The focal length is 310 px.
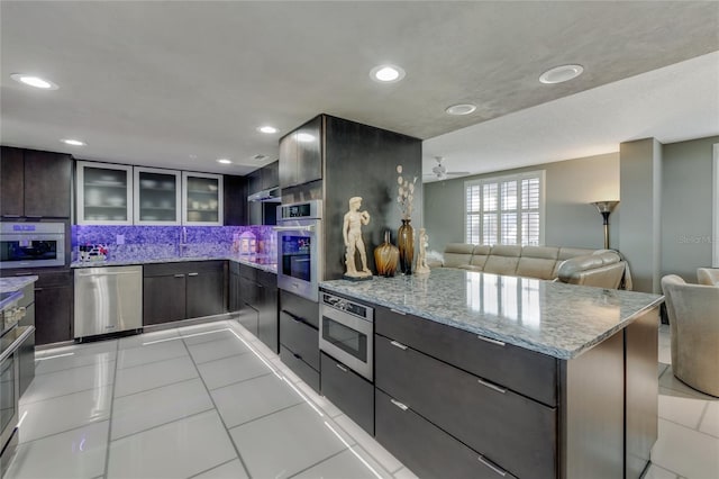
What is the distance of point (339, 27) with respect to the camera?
1437mm

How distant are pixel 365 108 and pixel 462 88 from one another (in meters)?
0.72

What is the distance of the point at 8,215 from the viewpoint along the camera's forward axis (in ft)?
11.1

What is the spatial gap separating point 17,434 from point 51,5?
253 centimetres

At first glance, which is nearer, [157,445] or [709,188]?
[157,445]

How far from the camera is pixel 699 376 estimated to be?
2529mm

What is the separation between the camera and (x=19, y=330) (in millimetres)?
2146

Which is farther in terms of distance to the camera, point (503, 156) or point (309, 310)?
point (503, 156)

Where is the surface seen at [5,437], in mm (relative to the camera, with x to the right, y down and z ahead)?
(-2055, 1150, 1772)

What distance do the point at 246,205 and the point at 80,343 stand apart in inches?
108

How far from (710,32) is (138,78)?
308cm

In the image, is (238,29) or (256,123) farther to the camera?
(256,123)

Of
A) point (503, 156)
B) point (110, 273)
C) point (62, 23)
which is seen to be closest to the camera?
point (62, 23)

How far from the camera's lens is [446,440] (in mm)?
1431

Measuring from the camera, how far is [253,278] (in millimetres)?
3729

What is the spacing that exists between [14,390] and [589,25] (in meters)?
3.85

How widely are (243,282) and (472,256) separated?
470 cm

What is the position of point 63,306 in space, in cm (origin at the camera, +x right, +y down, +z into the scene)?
(-349, 79, 361)

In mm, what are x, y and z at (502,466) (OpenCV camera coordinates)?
(566, 894, 1207)

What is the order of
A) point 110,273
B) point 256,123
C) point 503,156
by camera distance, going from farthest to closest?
point 503,156, point 110,273, point 256,123

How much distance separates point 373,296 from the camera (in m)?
1.89

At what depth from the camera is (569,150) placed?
16.1 ft

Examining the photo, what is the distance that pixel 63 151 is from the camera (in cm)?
361
